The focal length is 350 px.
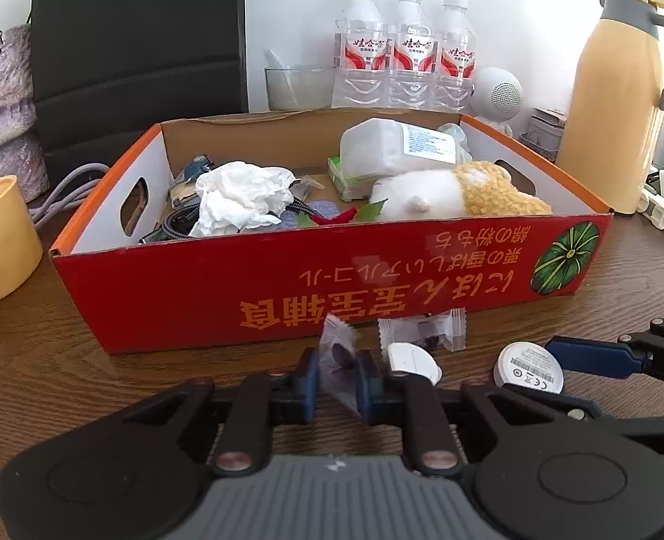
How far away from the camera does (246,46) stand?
37.7cm

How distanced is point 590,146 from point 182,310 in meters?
0.467

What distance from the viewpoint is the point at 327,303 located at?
0.171m

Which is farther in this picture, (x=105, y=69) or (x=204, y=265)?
(x=105, y=69)

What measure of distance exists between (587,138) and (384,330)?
0.385 m

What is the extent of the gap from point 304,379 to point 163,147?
0.297 meters

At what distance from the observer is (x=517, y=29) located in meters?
0.391

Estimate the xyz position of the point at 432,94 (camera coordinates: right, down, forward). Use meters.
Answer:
(0.132, -0.231, 0.407)

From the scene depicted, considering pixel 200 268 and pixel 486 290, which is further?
pixel 486 290

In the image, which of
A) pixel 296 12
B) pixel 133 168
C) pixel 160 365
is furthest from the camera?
pixel 296 12

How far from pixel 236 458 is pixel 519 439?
0.057 meters

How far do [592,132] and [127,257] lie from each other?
1.588 ft

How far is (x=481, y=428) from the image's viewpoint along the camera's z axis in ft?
0.237

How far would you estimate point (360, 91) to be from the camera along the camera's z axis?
1.273 ft

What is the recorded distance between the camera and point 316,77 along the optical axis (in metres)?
0.365

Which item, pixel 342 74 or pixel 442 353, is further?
pixel 342 74

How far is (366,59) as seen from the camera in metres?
0.362

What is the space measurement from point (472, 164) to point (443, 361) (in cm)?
15.4

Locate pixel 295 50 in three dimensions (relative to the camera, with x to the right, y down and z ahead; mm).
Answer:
(-48, -285, 392)

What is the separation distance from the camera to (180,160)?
32.1cm

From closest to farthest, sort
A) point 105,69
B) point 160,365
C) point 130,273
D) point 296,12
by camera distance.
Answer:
point 130,273, point 160,365, point 105,69, point 296,12

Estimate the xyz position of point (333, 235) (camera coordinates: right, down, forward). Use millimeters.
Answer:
(1, -14, 145)

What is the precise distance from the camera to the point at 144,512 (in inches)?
1.59
